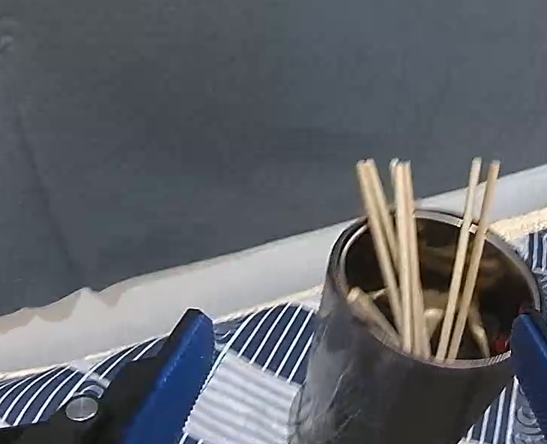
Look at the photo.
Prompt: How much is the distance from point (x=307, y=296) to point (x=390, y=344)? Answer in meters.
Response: Approximately 0.234 meters

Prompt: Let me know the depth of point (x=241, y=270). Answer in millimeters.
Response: Approximately 433 millimeters

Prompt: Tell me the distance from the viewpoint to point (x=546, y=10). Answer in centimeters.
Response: Approximately 38.5 centimeters

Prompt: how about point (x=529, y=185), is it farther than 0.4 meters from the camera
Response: Yep

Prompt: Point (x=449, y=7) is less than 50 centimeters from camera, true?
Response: Yep

